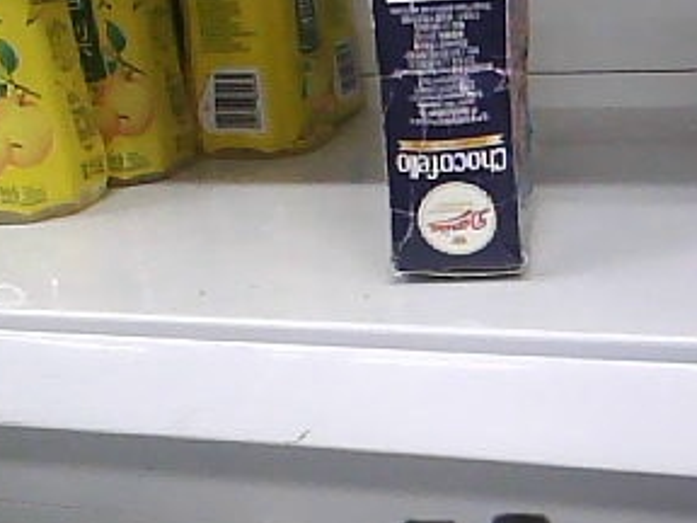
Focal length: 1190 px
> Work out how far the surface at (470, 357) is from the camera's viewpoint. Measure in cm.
approx. 31.5 centimetres
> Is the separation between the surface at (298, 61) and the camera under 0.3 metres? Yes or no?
no
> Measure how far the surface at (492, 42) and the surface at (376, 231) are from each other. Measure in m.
approx. 0.109 metres
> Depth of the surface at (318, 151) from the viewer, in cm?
approx. 58.3 centimetres
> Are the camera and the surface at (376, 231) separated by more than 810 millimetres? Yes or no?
no
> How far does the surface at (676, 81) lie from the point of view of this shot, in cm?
approx. 61.7 centimetres
